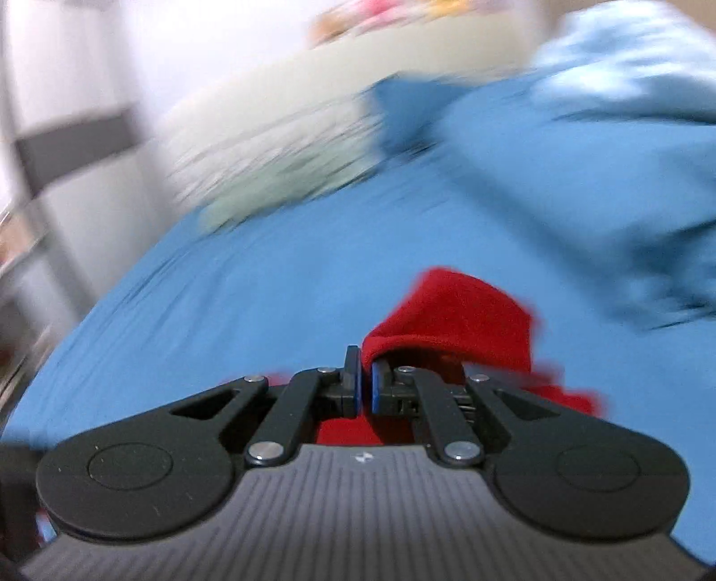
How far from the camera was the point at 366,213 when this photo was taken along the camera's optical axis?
0.813m

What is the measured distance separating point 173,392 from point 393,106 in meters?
1.203

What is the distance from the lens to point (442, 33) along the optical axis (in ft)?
3.656

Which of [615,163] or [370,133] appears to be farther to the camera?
[370,133]

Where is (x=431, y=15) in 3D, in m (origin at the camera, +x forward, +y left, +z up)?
(1.086, -0.290, 1.160)

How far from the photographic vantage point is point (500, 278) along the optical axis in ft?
1.392

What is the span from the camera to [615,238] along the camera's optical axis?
25.3 centimetres

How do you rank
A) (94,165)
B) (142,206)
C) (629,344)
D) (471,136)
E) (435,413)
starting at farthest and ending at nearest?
(142,206) → (94,165) → (471,136) → (629,344) → (435,413)

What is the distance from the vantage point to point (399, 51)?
3.830 ft

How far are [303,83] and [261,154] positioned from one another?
0.370 m

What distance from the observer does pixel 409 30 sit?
1123 millimetres

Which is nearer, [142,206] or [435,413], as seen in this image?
[435,413]

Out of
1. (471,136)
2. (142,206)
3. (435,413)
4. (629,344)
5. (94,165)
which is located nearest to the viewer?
(435,413)

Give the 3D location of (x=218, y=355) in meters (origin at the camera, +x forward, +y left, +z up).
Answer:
(0.488, 0.234, -0.118)

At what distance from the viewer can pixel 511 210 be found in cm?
48.7

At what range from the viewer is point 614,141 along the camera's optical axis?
27.9 cm

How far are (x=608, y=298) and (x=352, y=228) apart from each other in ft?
1.872

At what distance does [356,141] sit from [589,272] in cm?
106.6

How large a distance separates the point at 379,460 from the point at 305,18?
171.4cm

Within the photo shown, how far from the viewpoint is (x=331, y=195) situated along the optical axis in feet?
3.470

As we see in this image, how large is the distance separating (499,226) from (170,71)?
188.6cm

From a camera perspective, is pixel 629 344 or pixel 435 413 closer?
pixel 435 413

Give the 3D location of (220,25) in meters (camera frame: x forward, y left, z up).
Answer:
(1.224, 0.747, 1.332)
